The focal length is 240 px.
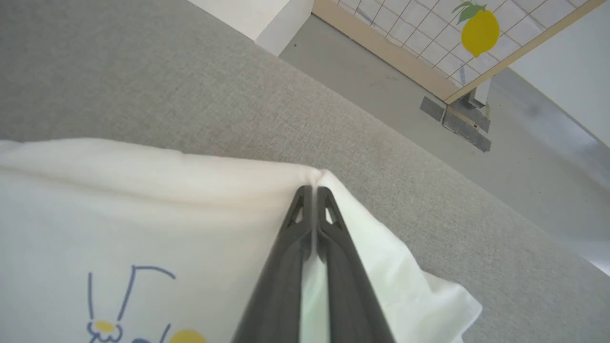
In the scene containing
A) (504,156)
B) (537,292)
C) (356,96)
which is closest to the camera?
(537,292)

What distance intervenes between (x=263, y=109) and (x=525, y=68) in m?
0.869

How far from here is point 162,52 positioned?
6.50 inches

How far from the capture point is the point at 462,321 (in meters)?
0.147

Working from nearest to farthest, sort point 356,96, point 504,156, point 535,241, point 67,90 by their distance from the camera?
1. point 67,90
2. point 535,241
3. point 356,96
4. point 504,156

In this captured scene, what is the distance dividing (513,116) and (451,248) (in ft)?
2.668

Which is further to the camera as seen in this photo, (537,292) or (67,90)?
(537,292)

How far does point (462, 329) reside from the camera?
0.146m

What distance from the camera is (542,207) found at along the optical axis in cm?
67.9

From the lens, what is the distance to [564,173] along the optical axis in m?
0.730

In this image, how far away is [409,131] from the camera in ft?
2.072

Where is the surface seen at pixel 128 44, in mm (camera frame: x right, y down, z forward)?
(-124, -89, 161)

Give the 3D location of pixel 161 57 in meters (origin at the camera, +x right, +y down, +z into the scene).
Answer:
(-0.102, -0.080, 0.163)

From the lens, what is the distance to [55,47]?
0.147m

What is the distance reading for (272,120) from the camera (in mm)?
171

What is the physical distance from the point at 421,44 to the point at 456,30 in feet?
0.261

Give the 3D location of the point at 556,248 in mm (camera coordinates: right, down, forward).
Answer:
(240, 75, 215)

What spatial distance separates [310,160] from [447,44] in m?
0.570

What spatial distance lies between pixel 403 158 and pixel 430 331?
0.396ft

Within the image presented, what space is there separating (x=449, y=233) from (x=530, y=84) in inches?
32.39

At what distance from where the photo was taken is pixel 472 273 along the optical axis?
17.6 cm

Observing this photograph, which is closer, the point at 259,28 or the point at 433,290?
the point at 433,290

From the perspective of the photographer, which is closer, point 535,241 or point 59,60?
point 59,60
